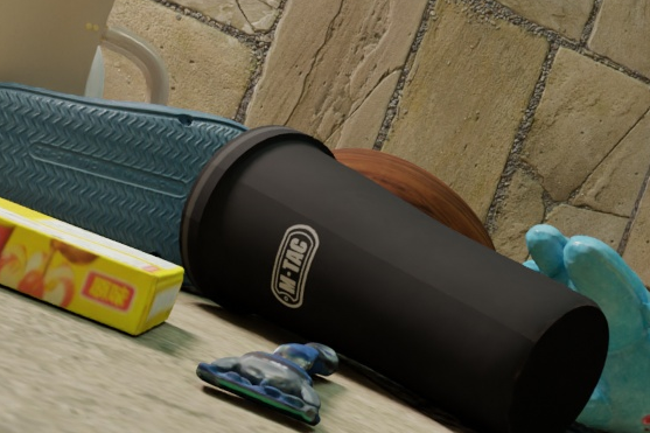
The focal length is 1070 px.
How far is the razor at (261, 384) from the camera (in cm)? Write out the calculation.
Opposite edges: (197, 366), (320, 417)
Physical size parallel to the image plane ≈ 5.1 cm
Size in pixels = √((320 - 197)² + (417 - 366)²) = 133 px
Distance from the camera = focal length × physical size / size in pixels = 1070 × 5.1 / 133 = 41.0 cm
